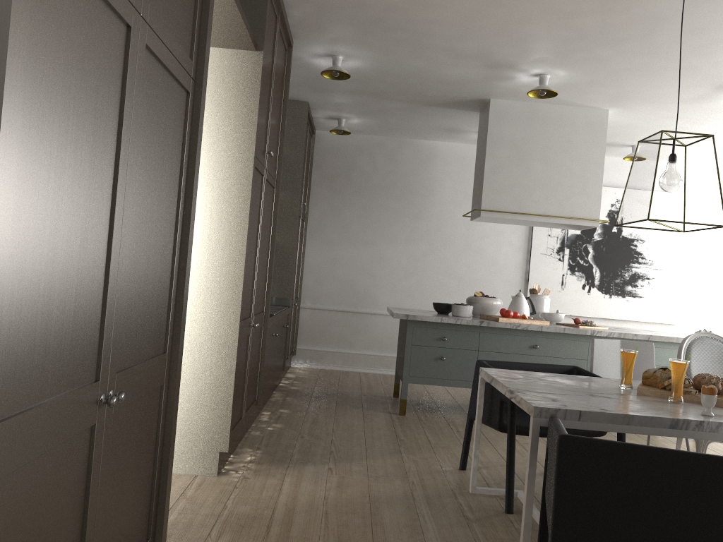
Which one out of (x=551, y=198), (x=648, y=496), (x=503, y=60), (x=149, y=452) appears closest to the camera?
(x=648, y=496)

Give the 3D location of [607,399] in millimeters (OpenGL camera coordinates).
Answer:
(918, -478, -2336)

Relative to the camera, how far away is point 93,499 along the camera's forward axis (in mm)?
1337

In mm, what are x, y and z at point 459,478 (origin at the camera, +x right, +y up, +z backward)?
(486, -1029, -3110)

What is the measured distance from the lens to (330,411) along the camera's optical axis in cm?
437

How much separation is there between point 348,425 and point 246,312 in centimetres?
123

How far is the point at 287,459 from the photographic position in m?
3.17

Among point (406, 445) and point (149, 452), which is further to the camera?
point (406, 445)

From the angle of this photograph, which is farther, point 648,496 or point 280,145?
point 280,145

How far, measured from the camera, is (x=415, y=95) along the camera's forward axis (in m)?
4.81

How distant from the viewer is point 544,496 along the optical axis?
6.77ft

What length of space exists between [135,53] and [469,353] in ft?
11.4

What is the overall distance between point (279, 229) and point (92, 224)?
4.00 m

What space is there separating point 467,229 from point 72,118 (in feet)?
17.8

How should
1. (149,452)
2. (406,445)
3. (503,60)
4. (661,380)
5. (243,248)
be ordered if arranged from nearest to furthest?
(149,452) → (661,380) → (243,248) → (406,445) → (503,60)

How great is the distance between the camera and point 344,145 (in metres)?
6.29

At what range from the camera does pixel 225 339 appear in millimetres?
2828

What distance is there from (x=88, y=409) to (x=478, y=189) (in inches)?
158

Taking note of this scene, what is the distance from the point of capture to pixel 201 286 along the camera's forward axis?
283 centimetres

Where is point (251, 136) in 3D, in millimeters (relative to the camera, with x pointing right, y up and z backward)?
(-500, 609, -2835)

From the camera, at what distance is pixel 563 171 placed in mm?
4721

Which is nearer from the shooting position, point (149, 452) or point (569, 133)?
point (149, 452)

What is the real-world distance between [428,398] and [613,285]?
2.44m
